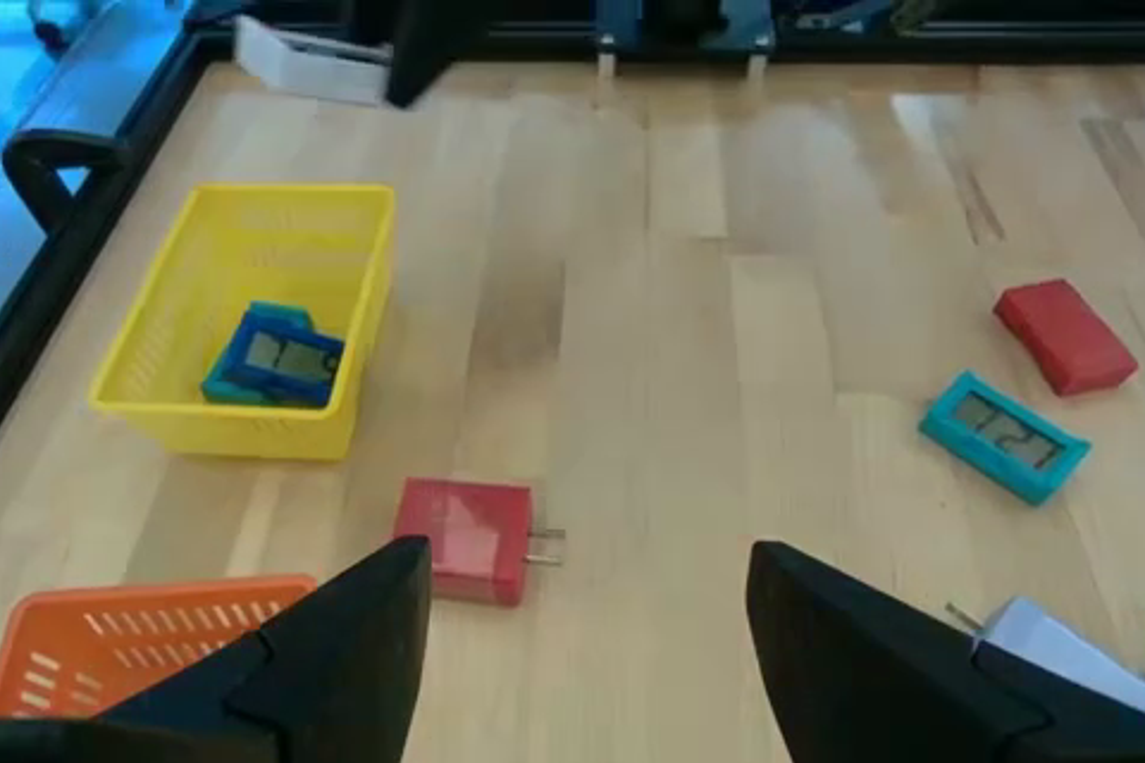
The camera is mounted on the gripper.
The width of the red plug block @ (1077, 349) is 38 millimeters.
The estimate for the length of the red plug block @ (1077, 349) is 63 millimeters.
